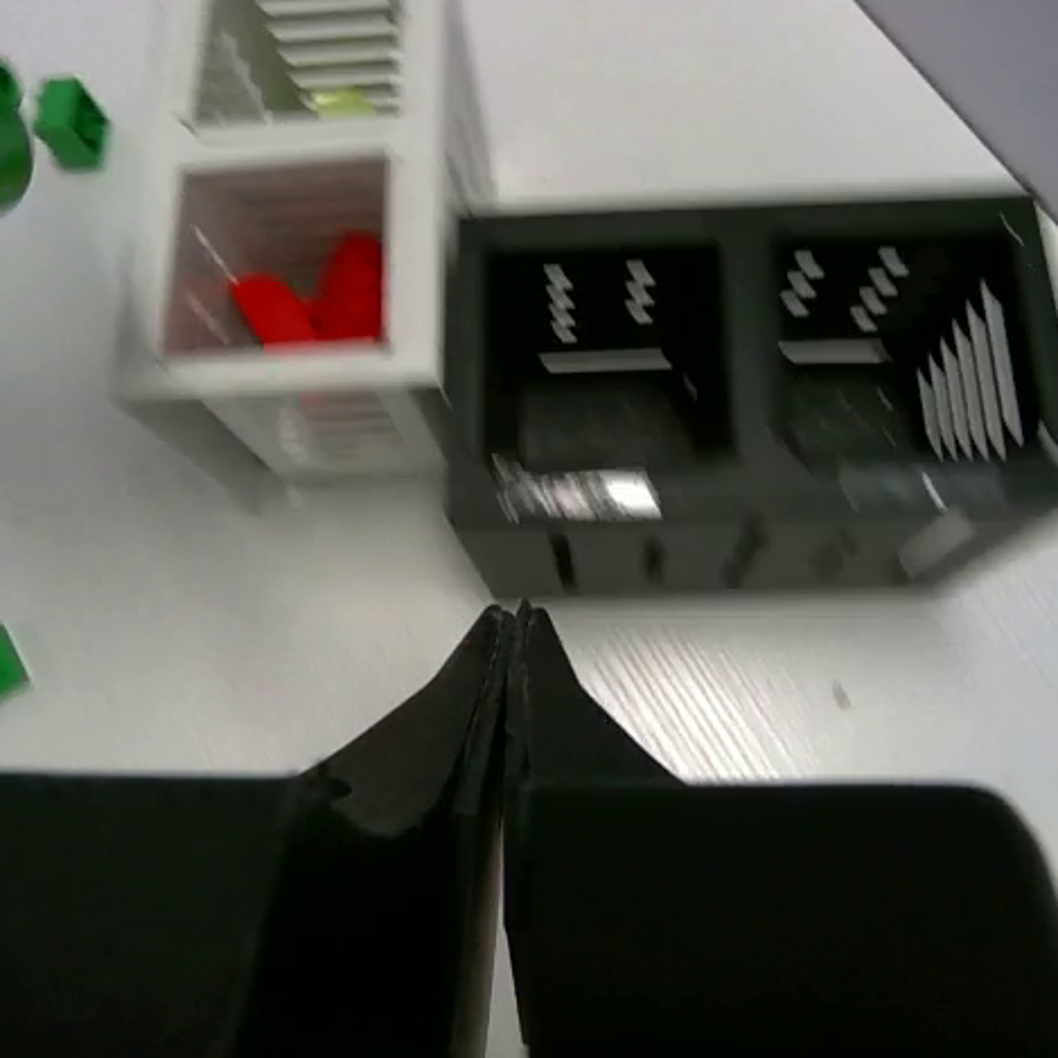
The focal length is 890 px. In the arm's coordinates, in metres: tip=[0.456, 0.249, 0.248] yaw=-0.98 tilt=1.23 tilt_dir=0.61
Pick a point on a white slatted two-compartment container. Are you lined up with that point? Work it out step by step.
White slatted two-compartment container: pixel (278, 179)
Going straight down, the gripper lands at: (558, 753)
Offset right in the image ≈ -0.096 m
Offset up in the image ≈ 0.182 m
Image right, in the arm's axes = (cos(yaw), sin(yaw)) = (cos(-0.98), sin(-0.98)) = (0.557, -0.830)
Image up, in the arm's axes = (-sin(yaw), cos(yaw)) = (0.830, 0.557)
Move = offset right · image right + offset up · image up = -0.096 · (0.557, -0.830) + 0.182 · (0.830, 0.557) = (0.098, 0.181) m
Goal = tip + move = (0.456, 0.249) + (0.098, 0.181) = (0.554, 0.430) m
Distance to move = √(0.098² + 0.181²) = 0.206 m
Lined up (within 0.02 m)? 0.206 ≥ 0.02, so no
